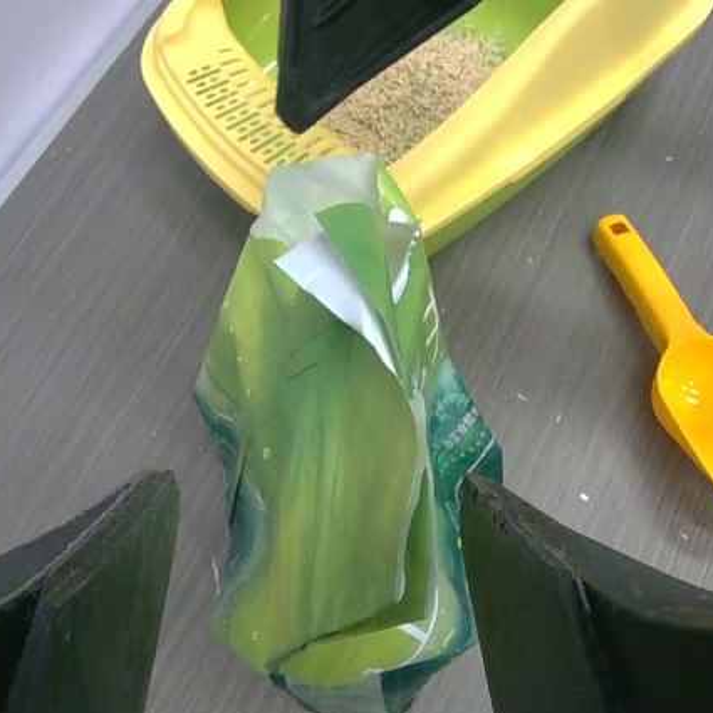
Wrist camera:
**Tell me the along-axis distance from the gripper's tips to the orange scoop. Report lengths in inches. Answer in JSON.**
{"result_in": 6.7}

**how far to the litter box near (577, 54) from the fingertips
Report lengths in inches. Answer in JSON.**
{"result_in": 13.8}

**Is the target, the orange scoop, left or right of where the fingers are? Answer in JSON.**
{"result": "right"}

